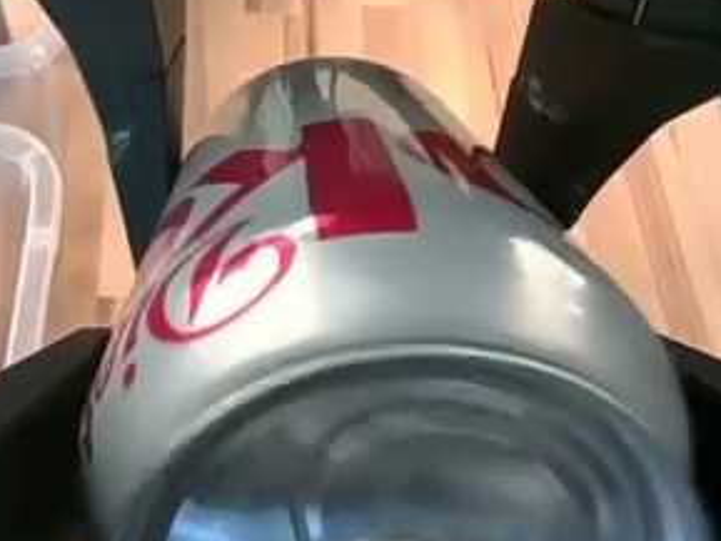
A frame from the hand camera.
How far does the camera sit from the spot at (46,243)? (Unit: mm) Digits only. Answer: 322
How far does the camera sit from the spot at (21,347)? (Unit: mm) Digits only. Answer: 300
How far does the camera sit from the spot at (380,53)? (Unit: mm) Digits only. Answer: 593
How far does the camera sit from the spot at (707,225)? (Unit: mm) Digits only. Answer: 577
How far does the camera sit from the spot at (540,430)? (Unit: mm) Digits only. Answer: 71
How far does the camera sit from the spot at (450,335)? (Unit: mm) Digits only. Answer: 67
